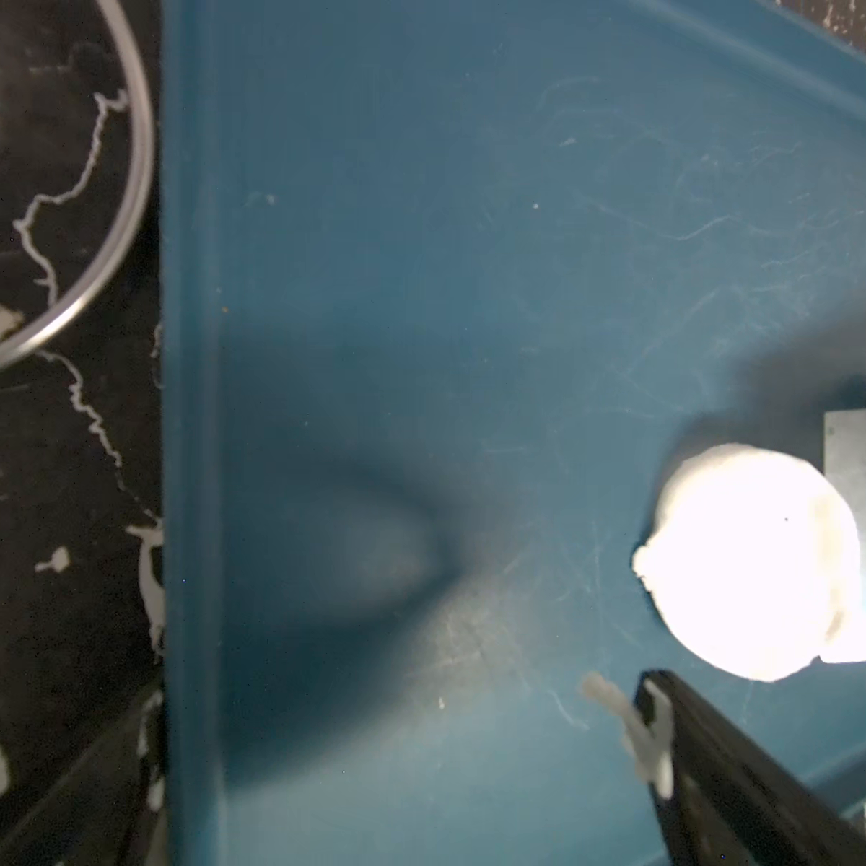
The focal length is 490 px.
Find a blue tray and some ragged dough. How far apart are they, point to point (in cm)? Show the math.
Blue tray: pixel (553, 242), depth ≈ 13.1 cm
Ragged dough: pixel (745, 563), depth ≈ 14.9 cm
Difference in the image plane ≈ 10.8 cm
Depth difference = 14.9 - 13.1 = 1.8 cm
Distance = sqrt(difference in the image plane^2 + depth difference^2) = sqrt(10.8^2 + 1.8^2) = 10.9 cm
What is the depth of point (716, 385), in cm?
15.8
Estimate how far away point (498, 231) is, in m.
0.12
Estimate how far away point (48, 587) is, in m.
0.09
